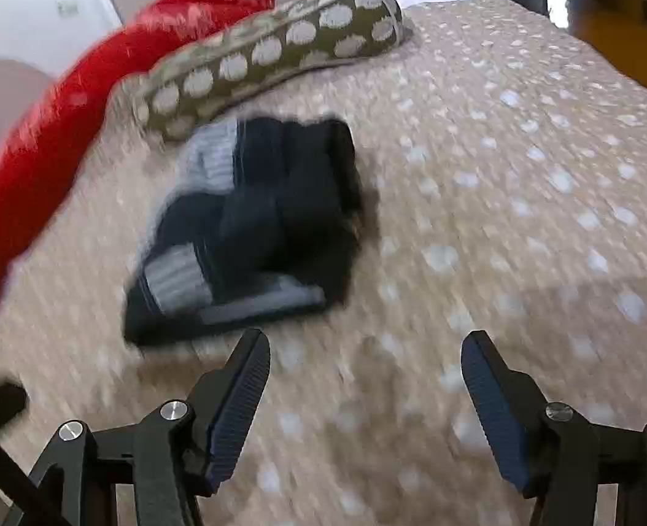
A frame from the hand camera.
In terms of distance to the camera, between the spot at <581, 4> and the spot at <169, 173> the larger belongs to the spot at <581, 4>.
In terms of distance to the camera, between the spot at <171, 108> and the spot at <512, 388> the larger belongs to the spot at <171, 108>.
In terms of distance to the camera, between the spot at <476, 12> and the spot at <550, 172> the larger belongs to the spot at <476, 12>.
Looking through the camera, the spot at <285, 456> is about 0.162 metres away.
